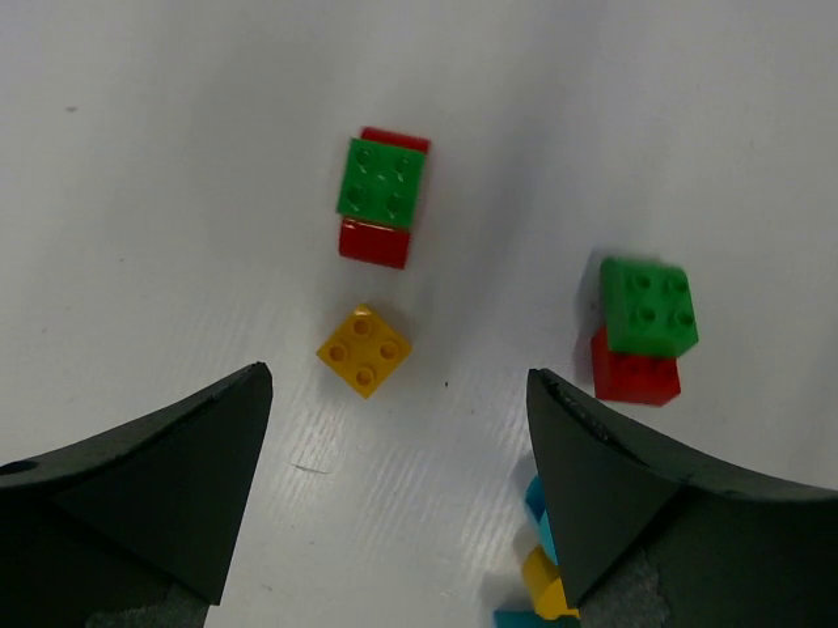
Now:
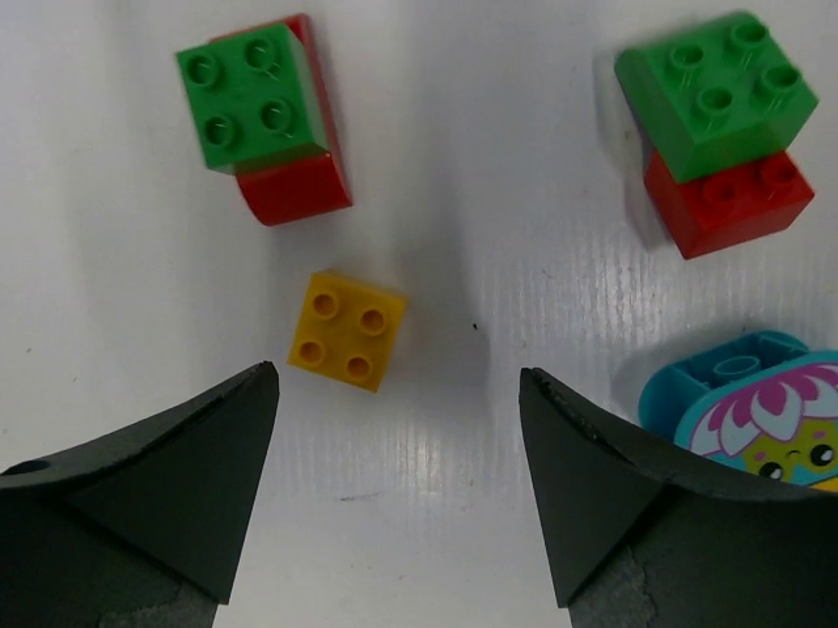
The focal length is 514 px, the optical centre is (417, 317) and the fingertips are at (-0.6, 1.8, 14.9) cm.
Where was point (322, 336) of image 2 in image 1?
[349, 347]
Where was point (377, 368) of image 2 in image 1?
[375, 383]
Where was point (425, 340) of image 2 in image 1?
[409, 379]
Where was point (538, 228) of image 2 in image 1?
[515, 339]
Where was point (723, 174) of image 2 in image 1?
[636, 358]
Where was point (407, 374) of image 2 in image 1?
[390, 396]
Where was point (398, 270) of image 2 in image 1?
[413, 325]
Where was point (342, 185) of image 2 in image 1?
[406, 256]
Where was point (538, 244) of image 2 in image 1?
[510, 349]
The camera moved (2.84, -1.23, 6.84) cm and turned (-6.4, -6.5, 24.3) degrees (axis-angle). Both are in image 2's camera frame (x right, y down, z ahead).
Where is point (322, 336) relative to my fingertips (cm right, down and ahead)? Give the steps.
Match in image 1: (349, 347)
Lens distortion: small
With the camera's turn undone = (349, 347) rotated by (6.4, 6.5, -24.3) degrees = (412, 304)
Shift in x = 412 - 322 = 90 px
Pixels from centre = 412 - 417 = -5 px
Depth = (focal length * move right - pixels from centre * move ahead) / shift = (514 * 2.84 - (-5) * 6.84) / 90 = (1459.76 - (-34.2)) / 90 = 1493.96 / 90 = 16.6 cm
Right of the camera = (x - centre x) * depth / focal length = (322 - 417) * 16.6 / 514 = -3.1 cm
Down from the camera = (y - centre y) * depth / focal length = (336 - 317) * 16.6 / 514 = 0.6 cm
From the fingertips = (right, down, depth) - fingertips = (-3.1, 0.6, 16.6) - (-0.6, 1.8, 14.9) = (-2.5, -1.2, 1.7) cm
If I closed now, would that point be between the fingertips? no
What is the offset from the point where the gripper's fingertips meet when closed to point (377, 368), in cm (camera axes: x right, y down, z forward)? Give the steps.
Match in image 1: (375, 383)
Lens distortion: small
With the camera's turn undone = (375, 383) rotated by (6.4, 6.5, -24.3) degrees = (450, 326)
Shift in x = 450 - 377 = 73 px
Pixels from centre = 450 - 417 = 33 px
Depth = (focal length * move right - pixels from centre * move ahead) / shift = (514 * 2.84 - 33 * 6.84) / 73 = (1459.76 - 225.72) / 73 = 1234.04 / 73 = 16.9 cm
Right of the camera = (x - centre x) * depth / focal length = (377 - 417) * 16.9 / 514 = -1.3 cm
Down from the camera = (y - centre y) * depth / focal length = (368 - 317) * 16.9 / 514 = 1.7 cm
From the fingertips = (right, down, depth) - fingertips = (-1.3, 1.7, 16.9) - (-0.6, 1.8, 14.9) = (-0.7, -0.1, 2.0) cm
If I closed now, would that point be between the fingertips? maybe
